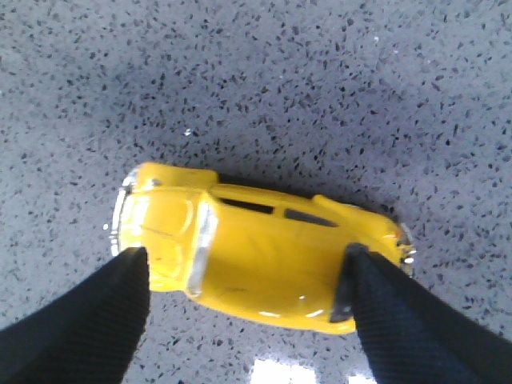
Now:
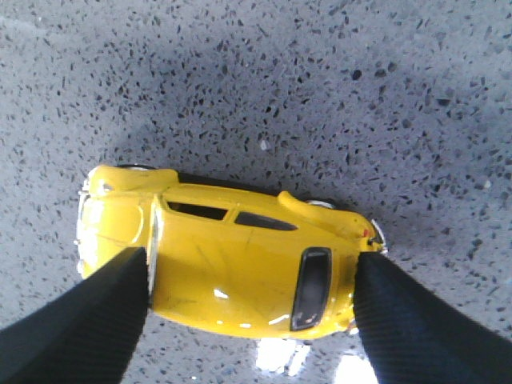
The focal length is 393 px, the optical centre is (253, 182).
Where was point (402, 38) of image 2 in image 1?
out of view
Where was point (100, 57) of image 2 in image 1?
[503, 102]
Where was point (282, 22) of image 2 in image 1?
out of view
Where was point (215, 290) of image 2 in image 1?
moved
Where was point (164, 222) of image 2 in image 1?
moved
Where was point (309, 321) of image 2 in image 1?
moved
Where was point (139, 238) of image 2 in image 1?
moved
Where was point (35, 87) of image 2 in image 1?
[413, 136]
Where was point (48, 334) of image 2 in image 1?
on the gripper
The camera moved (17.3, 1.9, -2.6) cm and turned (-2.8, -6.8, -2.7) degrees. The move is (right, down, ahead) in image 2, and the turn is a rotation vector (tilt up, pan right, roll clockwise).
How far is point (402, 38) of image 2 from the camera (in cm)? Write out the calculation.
Same point in image 1: out of view, so can't triangulate
Depth by eye ≈ 13.3 cm
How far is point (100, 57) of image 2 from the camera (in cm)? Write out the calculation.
Same point in image 1: (503, 102)
Lens distortion: small
Without the rotation = (503, 102) rotated by (2.8, 6.8, 2.7) degrees = (582, 88)
Disparity in x = 582 - 100 = 482 px
Pixels from centre = 582 - 253 = 329 px
Depth = (focal length × move right - pixels from centre × move ahead) / disparity = (393 × 17.3 - 329 × (-2.6)) / 482 = (6798.9 - (-855.4)) / 482 = 7654.3 / 482 = 15.9 cm
